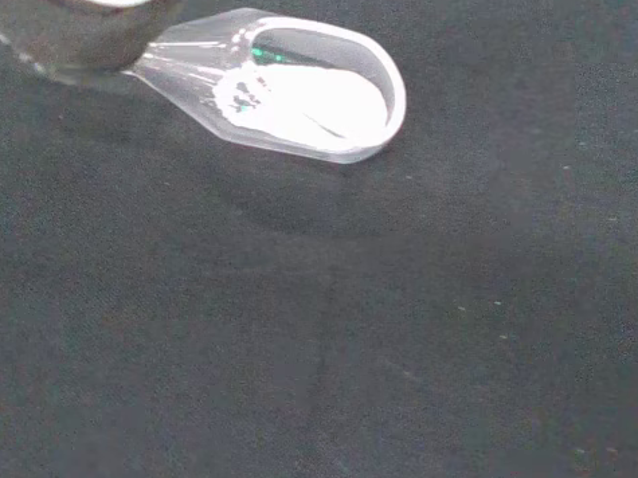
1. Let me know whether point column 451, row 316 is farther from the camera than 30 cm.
no
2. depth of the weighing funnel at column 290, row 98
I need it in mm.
Looking through the camera, the weighing funnel at column 290, row 98 is about 233 mm away.
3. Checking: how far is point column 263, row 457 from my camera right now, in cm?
The depth of point column 263, row 457 is 20.8 cm.
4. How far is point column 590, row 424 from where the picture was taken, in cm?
The depth of point column 590, row 424 is 22.3 cm.
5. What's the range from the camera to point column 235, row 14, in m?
The z-distance from the camera to point column 235, row 14 is 0.240 m.
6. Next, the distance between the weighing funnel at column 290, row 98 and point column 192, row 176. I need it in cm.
The actual distance between the weighing funnel at column 290, row 98 and point column 192, row 176 is close to 3.6 cm.
